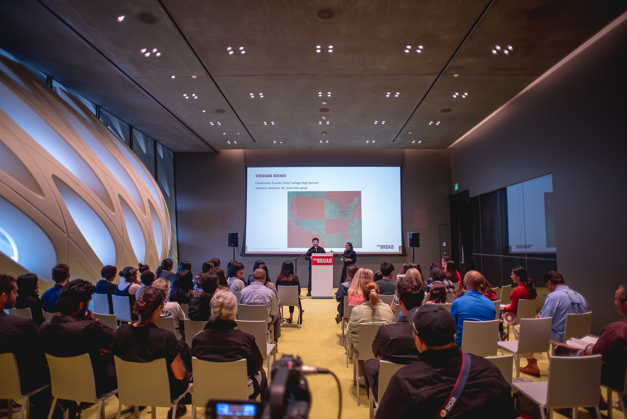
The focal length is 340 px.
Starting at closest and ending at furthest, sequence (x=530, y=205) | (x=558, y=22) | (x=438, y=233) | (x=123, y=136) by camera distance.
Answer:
1. (x=558, y=22)
2. (x=530, y=205)
3. (x=123, y=136)
4. (x=438, y=233)

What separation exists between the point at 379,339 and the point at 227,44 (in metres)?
4.73

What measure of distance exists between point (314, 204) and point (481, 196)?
187 inches

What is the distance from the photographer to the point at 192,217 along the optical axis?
1109 cm

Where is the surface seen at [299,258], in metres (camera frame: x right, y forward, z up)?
(-0.43, 10.67, -1.54)

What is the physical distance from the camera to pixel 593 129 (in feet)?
17.7

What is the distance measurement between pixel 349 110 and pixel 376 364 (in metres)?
6.21

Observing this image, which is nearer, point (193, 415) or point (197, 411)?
point (193, 415)

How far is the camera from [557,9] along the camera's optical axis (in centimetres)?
437

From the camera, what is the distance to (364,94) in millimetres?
6965

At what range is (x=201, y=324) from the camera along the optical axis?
3.38m

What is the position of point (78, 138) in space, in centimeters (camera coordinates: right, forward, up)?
(-430, 625, 130)

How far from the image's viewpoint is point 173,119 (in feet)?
27.2

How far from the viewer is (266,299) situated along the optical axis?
4.32 metres

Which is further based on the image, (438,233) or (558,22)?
(438,233)

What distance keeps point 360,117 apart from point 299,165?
10.9 feet

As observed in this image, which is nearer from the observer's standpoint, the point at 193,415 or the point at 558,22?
the point at 193,415

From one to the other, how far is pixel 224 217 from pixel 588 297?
9257 mm

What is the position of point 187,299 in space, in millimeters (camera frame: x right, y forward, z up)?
(-1558, 4211, -1111)

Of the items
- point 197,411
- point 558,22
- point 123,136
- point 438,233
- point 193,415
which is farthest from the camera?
point 438,233

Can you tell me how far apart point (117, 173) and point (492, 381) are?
7.76m

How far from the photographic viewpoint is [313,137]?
9.71 meters

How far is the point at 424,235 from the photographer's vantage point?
11.0 meters
